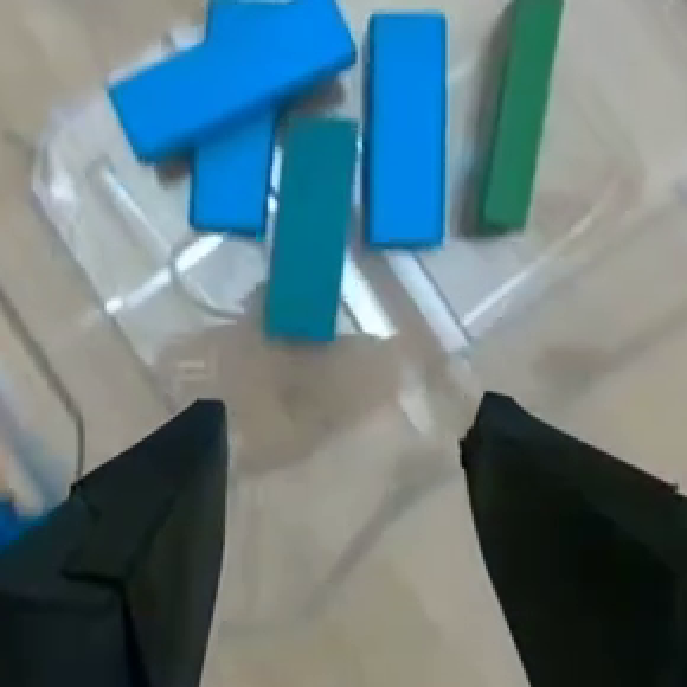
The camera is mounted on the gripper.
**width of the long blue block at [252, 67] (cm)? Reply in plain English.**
Roughly 2.6 cm.

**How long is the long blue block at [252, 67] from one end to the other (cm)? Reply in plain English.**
Approximately 7.7 cm.

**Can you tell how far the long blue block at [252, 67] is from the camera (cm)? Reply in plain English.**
Its depth is about 23.9 cm.

